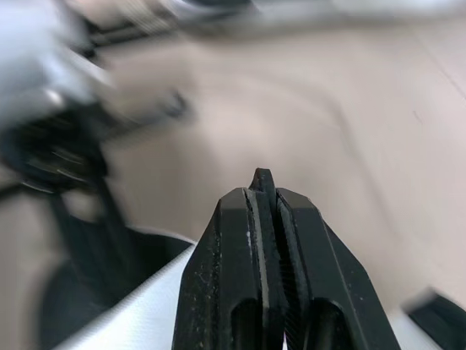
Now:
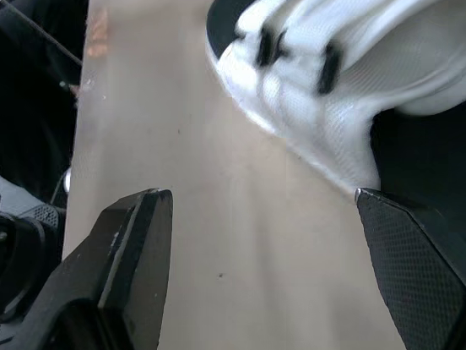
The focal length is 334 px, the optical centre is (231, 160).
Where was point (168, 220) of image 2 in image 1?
on the gripper
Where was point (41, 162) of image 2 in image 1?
out of view
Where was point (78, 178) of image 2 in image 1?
out of view
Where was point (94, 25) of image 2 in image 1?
out of view
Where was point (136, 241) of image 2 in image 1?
on the gripper
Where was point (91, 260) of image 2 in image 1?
on the gripper
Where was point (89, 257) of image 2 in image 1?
on the gripper
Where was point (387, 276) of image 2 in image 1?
on the gripper
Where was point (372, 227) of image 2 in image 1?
on the gripper
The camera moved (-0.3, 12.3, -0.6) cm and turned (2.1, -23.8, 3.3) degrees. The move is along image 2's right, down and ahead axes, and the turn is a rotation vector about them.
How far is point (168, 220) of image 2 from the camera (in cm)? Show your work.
In image 1: it moves with the camera, so can't triangulate
Estimated depth ≈ 9.7 cm
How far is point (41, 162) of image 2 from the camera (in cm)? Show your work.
In image 1: out of view, so can't triangulate
Estimated depth ≈ 86.6 cm
